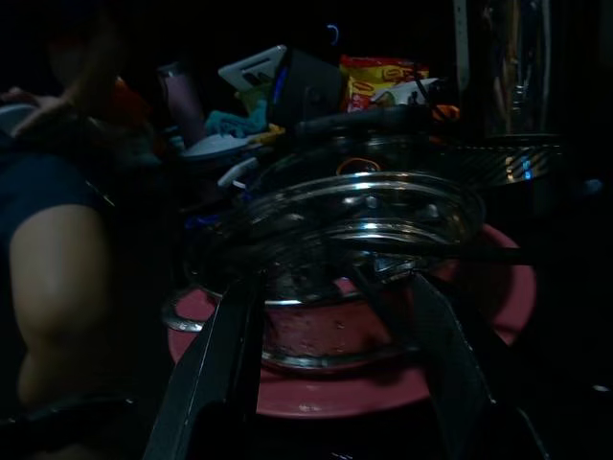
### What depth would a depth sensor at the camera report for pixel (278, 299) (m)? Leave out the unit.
0.171

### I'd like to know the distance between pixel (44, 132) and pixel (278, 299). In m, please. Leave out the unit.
0.619

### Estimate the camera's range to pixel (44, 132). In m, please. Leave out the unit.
0.611

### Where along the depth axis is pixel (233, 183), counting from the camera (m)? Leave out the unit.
0.583

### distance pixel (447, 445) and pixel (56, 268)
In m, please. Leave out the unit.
0.510

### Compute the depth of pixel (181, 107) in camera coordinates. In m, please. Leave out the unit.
1.008

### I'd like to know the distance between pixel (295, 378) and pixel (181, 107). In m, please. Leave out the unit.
0.961

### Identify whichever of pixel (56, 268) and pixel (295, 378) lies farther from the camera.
pixel (56, 268)

